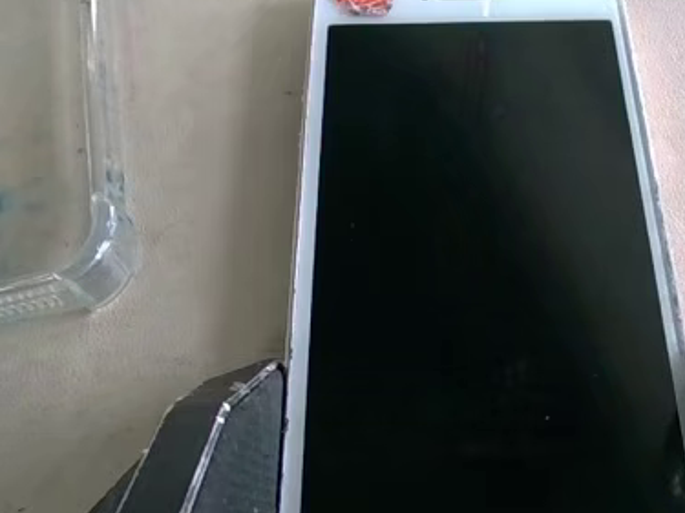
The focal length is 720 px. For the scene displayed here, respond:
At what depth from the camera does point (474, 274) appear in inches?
4.11

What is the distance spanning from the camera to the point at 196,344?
0.356 ft

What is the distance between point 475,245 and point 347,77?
4.0 centimetres

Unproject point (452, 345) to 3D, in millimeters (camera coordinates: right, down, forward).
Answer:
(15, 12, 99)

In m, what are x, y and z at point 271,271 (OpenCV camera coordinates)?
(-0.011, 0.002, 0.115)

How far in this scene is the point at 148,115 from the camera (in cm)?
13.1

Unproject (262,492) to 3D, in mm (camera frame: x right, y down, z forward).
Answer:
(-10, 28, 86)

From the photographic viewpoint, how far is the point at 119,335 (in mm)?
110

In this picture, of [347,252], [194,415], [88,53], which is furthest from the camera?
[88,53]

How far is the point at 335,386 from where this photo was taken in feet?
0.320

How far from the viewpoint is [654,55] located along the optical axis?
0.134 meters

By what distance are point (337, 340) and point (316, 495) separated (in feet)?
0.071

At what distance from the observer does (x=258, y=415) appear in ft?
0.289

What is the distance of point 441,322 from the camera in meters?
0.101

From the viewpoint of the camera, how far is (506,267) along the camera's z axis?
0.104m

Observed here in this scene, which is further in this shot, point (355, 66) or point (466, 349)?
point (355, 66)

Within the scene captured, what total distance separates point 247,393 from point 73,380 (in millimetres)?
34

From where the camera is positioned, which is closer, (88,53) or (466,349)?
(466,349)

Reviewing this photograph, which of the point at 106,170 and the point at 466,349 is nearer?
the point at 466,349

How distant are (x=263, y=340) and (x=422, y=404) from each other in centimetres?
2.7

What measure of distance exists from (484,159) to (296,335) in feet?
0.136

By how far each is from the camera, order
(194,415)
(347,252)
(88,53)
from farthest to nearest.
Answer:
(88,53)
(347,252)
(194,415)

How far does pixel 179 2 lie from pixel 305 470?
0.318ft
